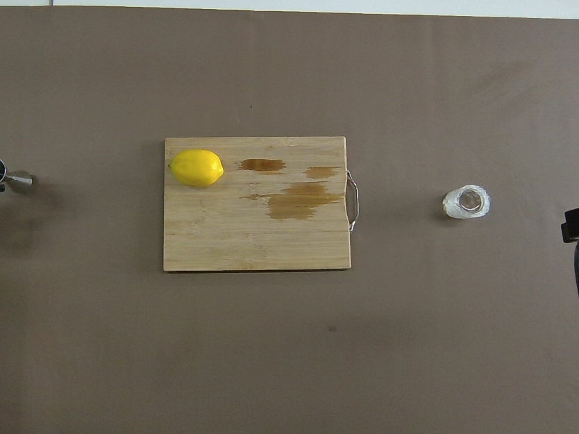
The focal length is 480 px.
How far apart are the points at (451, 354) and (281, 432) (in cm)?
33.1
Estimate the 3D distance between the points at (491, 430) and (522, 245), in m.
0.329
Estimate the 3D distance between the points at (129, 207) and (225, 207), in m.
0.178
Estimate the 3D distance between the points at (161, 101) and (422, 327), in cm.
63.3
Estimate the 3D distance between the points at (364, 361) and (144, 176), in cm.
52.1
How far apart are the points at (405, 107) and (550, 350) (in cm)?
50.7
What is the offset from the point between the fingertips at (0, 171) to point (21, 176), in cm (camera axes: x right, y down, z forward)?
-2.1, 0.4, 11.6
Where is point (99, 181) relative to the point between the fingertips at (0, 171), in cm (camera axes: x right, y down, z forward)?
12.1, 1.2, 12.0
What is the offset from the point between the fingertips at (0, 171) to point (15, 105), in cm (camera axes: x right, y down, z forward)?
-4.0, -13.0, 13.1
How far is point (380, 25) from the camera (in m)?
0.932
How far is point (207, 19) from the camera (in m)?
0.928
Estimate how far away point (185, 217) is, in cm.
85.5
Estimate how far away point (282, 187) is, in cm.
86.5
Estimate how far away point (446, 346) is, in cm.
84.9
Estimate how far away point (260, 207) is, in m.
0.861
